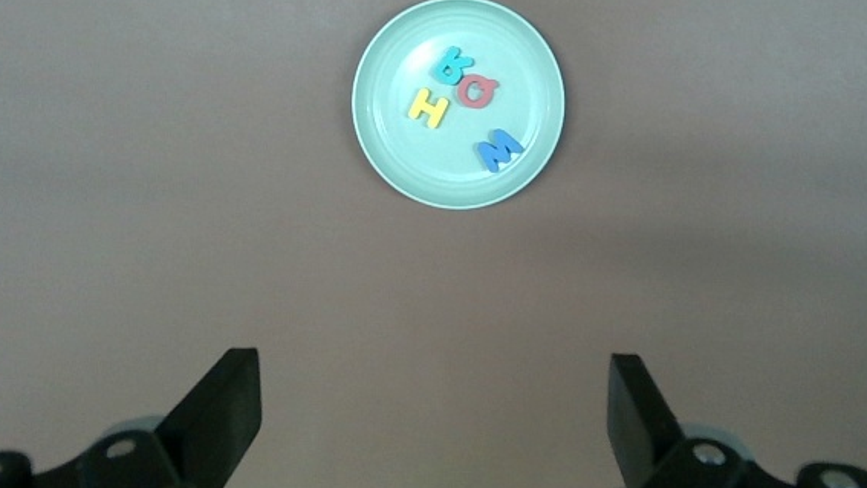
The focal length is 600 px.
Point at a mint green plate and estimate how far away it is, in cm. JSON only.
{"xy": [439, 164], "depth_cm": 58.4}
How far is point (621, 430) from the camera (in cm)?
13.7
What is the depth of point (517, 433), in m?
0.643
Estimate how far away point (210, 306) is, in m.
0.618
